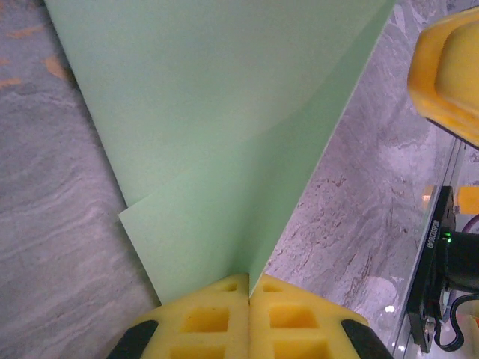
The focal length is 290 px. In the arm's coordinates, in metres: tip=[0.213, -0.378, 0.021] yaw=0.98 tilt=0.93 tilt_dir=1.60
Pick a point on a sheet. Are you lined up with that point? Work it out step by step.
Sheet: pixel (217, 112)
Where the gripper would land, going straight down: (231, 285)
Error right in the picture ≈ -0.015 m
Error up in the picture ≈ 0.053 m
Picture right, in the arm's axes = (cos(yaw), sin(yaw)) = (cos(0.98), sin(0.98)) = (0.557, 0.830)
Picture up, in the arm's axes = (-sin(yaw), cos(yaw)) = (-0.830, 0.557)
Move = error right × picture right + error up × picture up = -0.015 × (0.557, 0.830) + 0.053 × (-0.830, 0.557) = (-0.052, 0.017) m
New position = tip + move = (0.213, -0.378) + (-0.052, 0.017) = (0.161, -0.361) m
Length of the move = √((-0.052)² + 0.017²) = 0.055 m
Lined up (within 0.02 m)? 0.055 ≥ 0.02, so no
